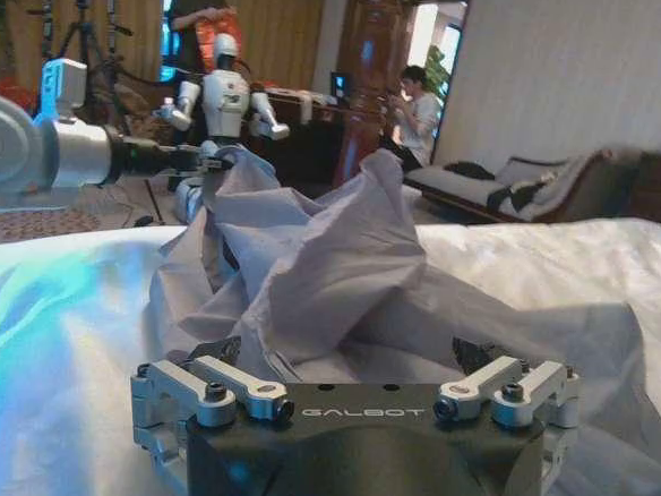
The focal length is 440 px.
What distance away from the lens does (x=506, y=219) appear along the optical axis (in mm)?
3248

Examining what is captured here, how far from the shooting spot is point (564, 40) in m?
3.602

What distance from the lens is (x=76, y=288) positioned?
1.490ft

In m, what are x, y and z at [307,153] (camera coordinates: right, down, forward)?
(-0.192, -0.780, 3.646)

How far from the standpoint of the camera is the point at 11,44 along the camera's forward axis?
3646mm

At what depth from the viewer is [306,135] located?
11.589 ft

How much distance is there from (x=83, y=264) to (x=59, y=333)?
136mm

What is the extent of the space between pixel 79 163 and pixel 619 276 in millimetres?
916

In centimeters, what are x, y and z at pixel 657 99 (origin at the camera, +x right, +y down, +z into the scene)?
(229.3, -104.7, 309.3)

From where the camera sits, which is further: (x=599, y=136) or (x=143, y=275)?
(x=599, y=136)

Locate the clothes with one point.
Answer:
(320, 251)

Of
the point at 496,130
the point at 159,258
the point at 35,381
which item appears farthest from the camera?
the point at 496,130

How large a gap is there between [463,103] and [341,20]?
5.355 ft

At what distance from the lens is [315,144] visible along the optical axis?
3642mm

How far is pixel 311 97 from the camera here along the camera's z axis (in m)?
3.412

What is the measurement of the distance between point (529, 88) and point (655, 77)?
3.168 ft

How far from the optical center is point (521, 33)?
3.909 m

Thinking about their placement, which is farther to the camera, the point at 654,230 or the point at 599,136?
the point at 599,136
